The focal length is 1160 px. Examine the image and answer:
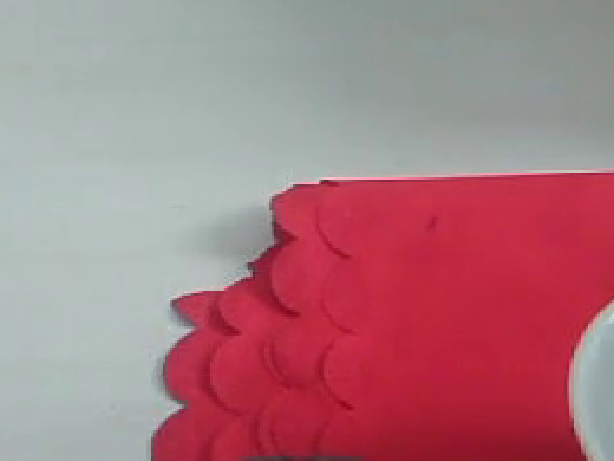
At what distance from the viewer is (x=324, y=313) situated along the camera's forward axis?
403 millimetres

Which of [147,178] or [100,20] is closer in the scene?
[147,178]

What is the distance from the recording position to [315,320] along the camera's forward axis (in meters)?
0.400

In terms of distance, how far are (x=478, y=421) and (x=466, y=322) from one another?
45 mm

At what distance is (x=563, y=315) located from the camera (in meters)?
0.397

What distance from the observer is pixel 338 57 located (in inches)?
22.34

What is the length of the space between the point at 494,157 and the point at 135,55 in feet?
0.631

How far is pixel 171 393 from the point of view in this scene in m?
0.378

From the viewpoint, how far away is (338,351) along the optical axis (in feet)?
1.274

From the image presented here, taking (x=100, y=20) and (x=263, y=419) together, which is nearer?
(x=263, y=419)

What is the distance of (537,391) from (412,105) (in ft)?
0.634

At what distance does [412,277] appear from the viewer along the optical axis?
0.413 m

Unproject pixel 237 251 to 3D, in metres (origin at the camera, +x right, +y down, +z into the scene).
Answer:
(-0.027, 0.008, 0.442)

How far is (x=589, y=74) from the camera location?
54.8 cm

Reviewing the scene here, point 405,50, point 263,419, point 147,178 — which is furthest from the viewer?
point 405,50

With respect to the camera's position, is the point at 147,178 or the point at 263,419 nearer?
the point at 263,419

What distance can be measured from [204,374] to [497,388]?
0.314 feet

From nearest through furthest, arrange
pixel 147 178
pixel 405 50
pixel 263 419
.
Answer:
pixel 263 419, pixel 147 178, pixel 405 50

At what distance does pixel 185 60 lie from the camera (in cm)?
56.9

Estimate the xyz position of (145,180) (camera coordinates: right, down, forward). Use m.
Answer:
(-0.067, -0.021, 0.483)

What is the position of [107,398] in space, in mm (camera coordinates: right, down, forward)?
(-65, 55, 378)

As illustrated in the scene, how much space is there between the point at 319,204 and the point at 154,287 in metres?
0.070

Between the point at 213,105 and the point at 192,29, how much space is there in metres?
0.081
